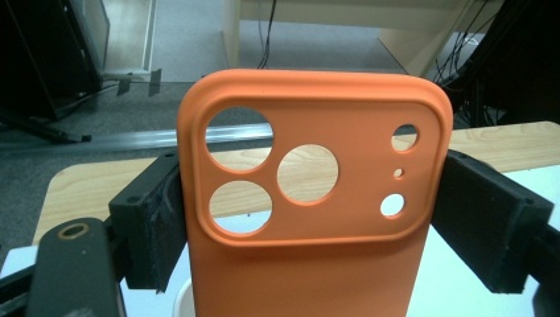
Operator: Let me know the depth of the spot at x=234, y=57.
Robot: Roughly 1492 mm from the viewpoint.
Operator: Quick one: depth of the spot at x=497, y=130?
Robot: Maybe 489 mm.
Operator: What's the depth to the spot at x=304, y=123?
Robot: Close to 73 mm.
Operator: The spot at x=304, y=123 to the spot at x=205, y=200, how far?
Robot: About 34 mm.
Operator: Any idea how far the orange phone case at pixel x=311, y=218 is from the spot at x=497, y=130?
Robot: Estimated: 548 mm.
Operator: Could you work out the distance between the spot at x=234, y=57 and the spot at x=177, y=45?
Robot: My estimate is 446 mm.
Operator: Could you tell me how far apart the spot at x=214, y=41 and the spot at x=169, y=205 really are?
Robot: Close to 1892 mm.
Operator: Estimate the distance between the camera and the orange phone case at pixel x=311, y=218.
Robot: Maybe 85 mm.
